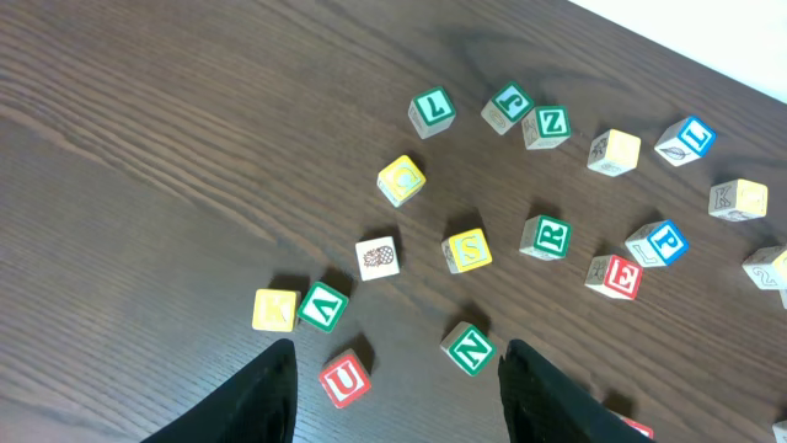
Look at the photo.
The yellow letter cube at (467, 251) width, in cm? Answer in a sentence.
A grasp on the yellow letter cube at (467, 251) requires a jaw opening of about 3.4cm.
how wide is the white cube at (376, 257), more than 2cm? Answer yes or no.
yes
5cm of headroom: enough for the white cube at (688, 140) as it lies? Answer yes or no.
yes
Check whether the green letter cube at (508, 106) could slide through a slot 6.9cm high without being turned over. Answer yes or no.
yes
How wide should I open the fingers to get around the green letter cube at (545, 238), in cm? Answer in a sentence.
To grasp the green letter cube at (545, 238), the gripper must open about 3.8cm.
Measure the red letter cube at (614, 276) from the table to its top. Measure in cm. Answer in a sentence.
The red letter cube at (614, 276) stands 3.1cm high.
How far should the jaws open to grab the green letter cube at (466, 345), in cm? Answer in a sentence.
From the image, the width of the green letter cube at (466, 345) is estimated at 3.7cm.
